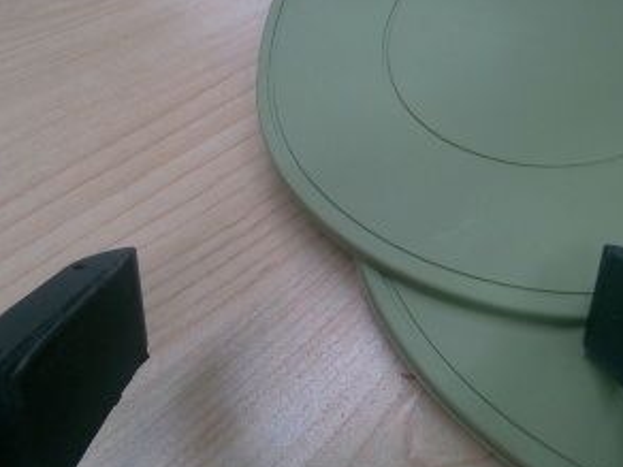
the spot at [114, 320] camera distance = 78 millimeters
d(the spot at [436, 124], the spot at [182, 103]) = 93 millimeters
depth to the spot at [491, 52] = 138 millimeters
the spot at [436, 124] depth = 124 millimeters
